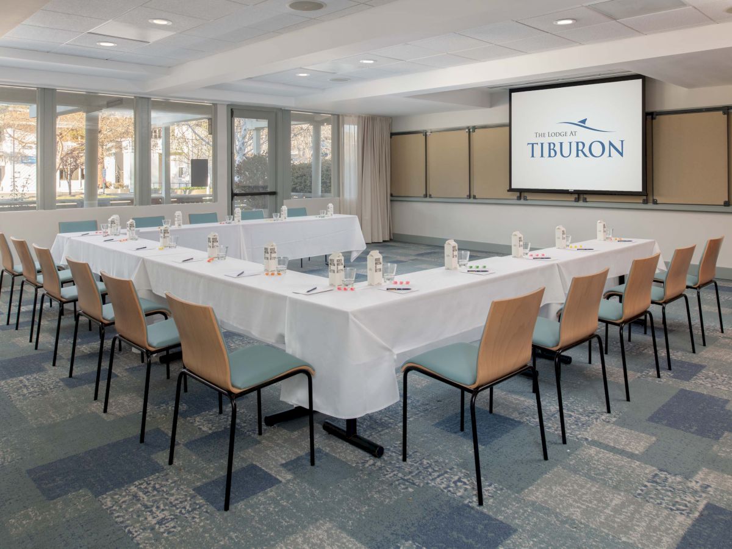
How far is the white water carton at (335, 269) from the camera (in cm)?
342.6
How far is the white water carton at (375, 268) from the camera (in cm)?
349.8
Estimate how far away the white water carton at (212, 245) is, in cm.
453.1
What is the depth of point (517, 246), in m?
4.680
